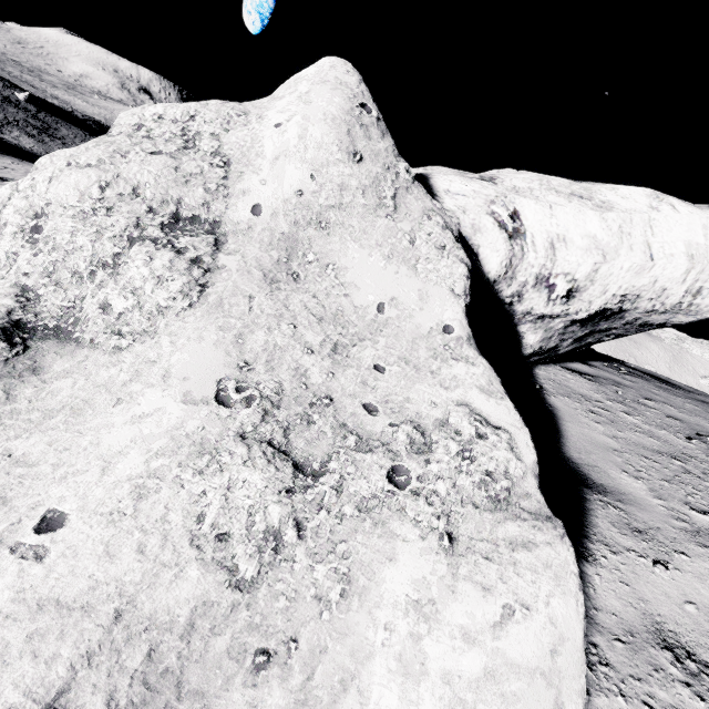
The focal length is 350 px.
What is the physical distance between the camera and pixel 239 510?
1.32 m

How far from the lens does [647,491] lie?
252 centimetres

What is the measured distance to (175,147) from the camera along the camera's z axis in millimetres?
2131

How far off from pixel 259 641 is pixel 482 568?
2.49 feet

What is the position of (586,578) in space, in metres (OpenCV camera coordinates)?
(1.18, 1.14, 1.80)

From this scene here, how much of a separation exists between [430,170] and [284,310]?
292 cm

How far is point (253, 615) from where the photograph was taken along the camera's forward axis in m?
1.16

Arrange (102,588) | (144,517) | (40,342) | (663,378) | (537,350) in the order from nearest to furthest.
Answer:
(102,588), (144,517), (40,342), (537,350), (663,378)

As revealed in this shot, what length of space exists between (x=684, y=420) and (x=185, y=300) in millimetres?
5410

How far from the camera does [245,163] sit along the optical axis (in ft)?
6.97

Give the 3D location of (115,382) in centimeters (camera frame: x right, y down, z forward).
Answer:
(-107, 13, 158)

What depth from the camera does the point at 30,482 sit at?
4.15ft

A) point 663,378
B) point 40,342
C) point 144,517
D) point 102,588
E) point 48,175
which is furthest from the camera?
point 663,378

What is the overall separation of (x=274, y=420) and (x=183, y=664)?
83cm

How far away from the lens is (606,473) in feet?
8.68

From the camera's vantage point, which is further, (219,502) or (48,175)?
(48,175)

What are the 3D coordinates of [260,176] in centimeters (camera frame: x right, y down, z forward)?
(-55, -104, 208)

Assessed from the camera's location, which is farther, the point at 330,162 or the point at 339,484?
the point at 330,162

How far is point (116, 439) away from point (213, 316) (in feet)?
2.29

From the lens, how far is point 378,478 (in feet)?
4.77

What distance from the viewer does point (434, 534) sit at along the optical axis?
1293 millimetres

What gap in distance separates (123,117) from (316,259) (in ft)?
5.31

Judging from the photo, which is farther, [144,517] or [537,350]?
[537,350]
